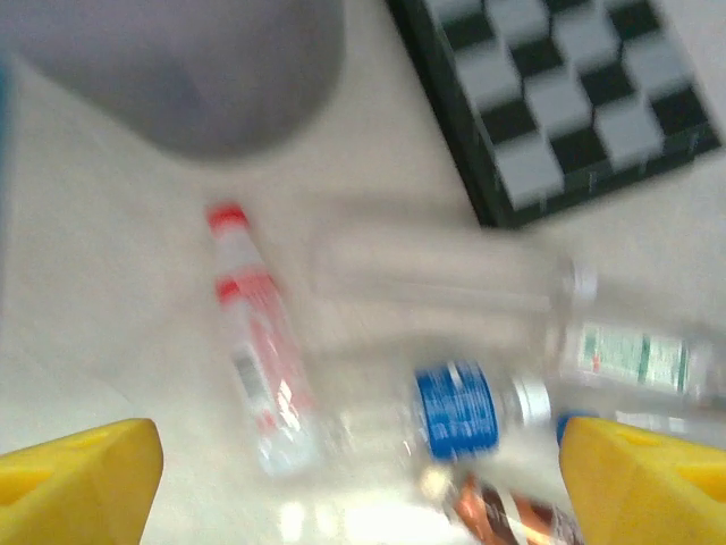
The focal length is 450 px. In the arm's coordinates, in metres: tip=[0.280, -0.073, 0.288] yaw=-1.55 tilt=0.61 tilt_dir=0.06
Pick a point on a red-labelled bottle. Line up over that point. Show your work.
Red-labelled bottle: pixel (255, 352)
Spot straight below the gripper: (368, 368)
Error right in the image ~ -0.079 m
Error up in the image ~ 0.015 m
Image right, in the arm's axes = (cos(yaw), sin(yaw)) = (cos(-1.55), sin(-1.55)) = (0.021, -1.000)
Image up, in the arm's axes = (-sin(yaw), cos(yaw)) = (1.000, 0.021)
Move = error right * image right + error up * image up = -0.079 * (0.021, -1.000) + 0.015 * (1.000, 0.021) = (0.013, 0.079) m
Goal = tip + move = (0.280, -0.073) + (0.013, 0.079) = (0.293, 0.006) m
Length of the move = sqrt(0.013**2 + 0.079**2) = 0.080 m
Lined up before the move (within 0.02 m)? 0.080 >= 0.02, so no
